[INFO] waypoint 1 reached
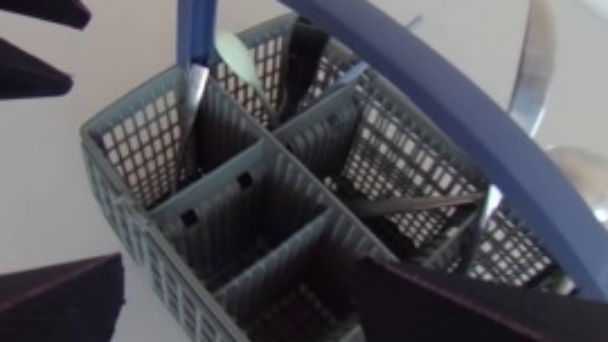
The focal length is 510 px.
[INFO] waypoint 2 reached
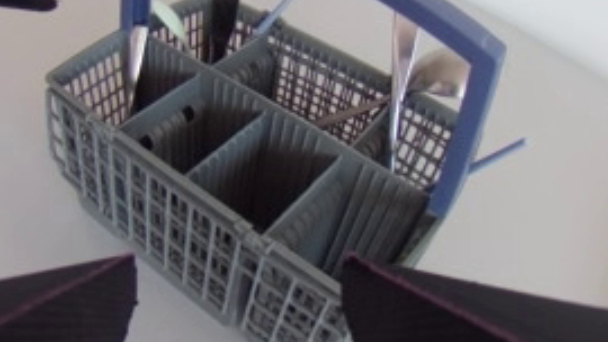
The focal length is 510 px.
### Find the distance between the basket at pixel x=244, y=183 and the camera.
29.6 cm

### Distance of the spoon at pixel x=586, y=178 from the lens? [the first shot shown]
22.2 cm

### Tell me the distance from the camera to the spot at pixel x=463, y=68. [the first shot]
46.4 cm

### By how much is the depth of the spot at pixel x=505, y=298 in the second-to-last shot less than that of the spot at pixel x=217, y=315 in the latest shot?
22.5 cm

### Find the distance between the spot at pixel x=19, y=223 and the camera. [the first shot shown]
32.6 cm

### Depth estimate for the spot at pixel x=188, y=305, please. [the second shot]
31.5 cm

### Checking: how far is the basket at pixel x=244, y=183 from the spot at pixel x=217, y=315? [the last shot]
8.2 cm

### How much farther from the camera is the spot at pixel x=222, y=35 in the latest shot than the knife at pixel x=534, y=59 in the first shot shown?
10.4 cm

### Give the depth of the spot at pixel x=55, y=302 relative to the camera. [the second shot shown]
6.8 cm

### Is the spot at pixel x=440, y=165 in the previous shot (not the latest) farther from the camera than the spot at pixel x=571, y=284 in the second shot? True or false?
false

